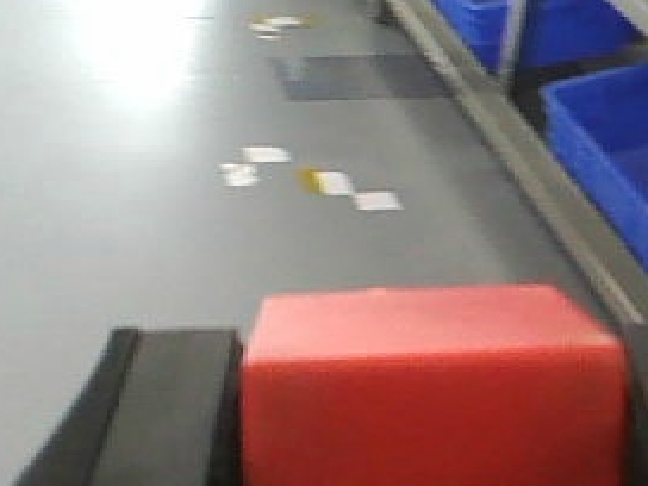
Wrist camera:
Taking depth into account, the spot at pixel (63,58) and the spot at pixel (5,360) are 0.82m apart.
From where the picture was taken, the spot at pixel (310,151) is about 2.06m away.
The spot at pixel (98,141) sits 2.01m from the camera.
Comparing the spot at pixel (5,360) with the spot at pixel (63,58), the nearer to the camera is the spot at pixel (5,360).
